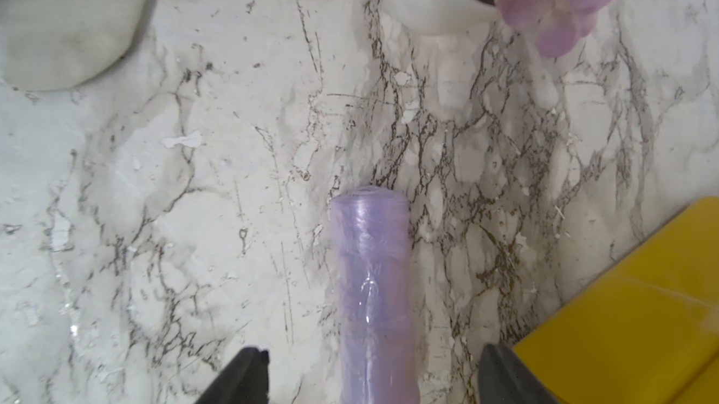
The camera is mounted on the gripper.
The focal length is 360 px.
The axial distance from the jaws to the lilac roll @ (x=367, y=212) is 2.7 in.
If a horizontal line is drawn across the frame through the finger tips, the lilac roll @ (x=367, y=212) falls above it.
